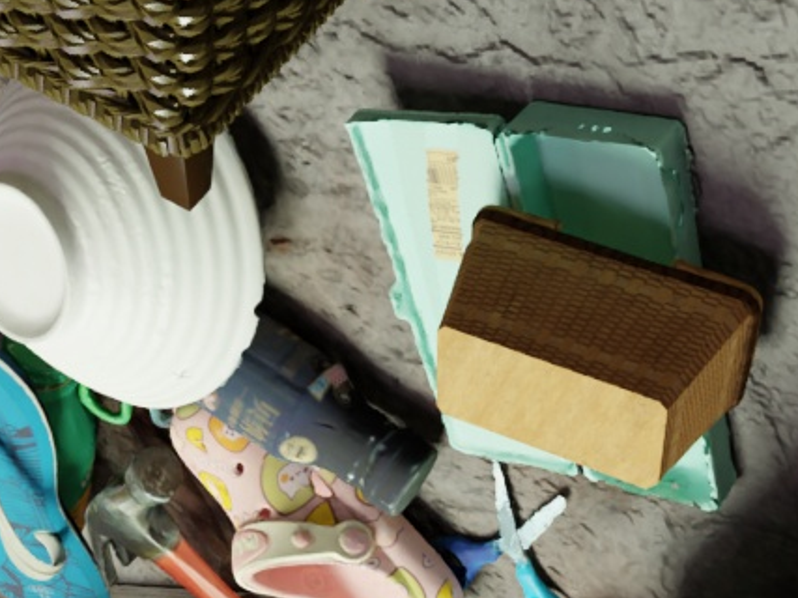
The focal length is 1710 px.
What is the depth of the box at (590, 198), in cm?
69.1
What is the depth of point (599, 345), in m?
0.60
